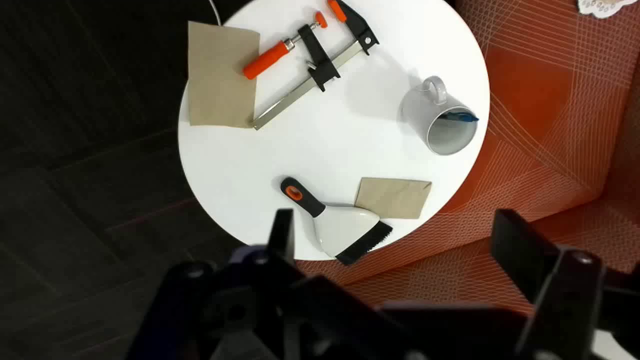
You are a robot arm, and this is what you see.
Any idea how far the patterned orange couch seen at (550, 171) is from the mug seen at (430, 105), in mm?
Approx. 895 millimeters.
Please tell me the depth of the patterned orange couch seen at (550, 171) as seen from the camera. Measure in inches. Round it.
Approx. 49 inches.
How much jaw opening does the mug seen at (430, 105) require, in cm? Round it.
Approx. 8 centimeters.
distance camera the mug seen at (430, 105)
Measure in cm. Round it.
Approx. 59 centimeters.
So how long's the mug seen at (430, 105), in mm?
Approx. 137 millimeters.
